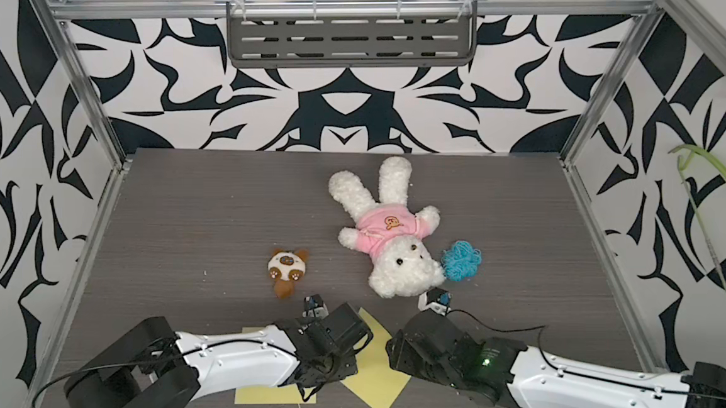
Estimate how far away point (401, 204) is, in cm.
103.9
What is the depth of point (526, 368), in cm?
57.7
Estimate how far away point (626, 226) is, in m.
1.042
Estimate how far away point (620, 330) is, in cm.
94.5
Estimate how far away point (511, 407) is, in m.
0.598
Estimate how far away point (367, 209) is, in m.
1.025
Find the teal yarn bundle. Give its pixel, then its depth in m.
(460, 261), 0.998 m
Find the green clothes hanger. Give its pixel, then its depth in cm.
(683, 178), 86.7 cm
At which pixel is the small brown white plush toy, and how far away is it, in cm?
(285, 267), 98.3 cm
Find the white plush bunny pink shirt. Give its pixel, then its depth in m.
(396, 238), 0.952 m
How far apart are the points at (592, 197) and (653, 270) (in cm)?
26.8
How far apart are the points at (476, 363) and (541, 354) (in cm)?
8.4
